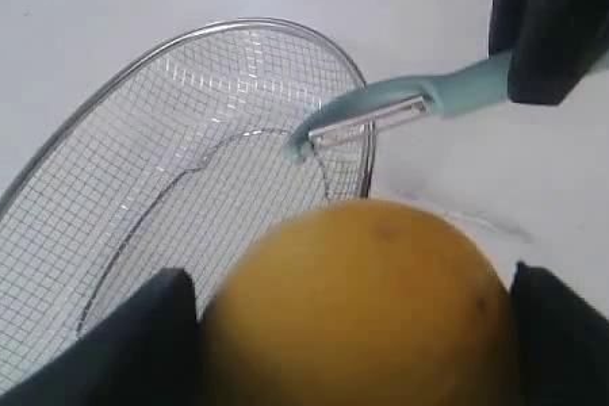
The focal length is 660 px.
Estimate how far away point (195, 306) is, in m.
0.113
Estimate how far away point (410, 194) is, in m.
0.391
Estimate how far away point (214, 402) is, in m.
0.103
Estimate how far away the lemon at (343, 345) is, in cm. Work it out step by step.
Actual size: about 5.0 cm
Edge pixels: (203, 345), (516, 345)
Size in pixels = 516 - 203 = 313 px
Distance = focal length * actual size / size in pixels = 660 * 5.0 / 313 = 10.5 cm
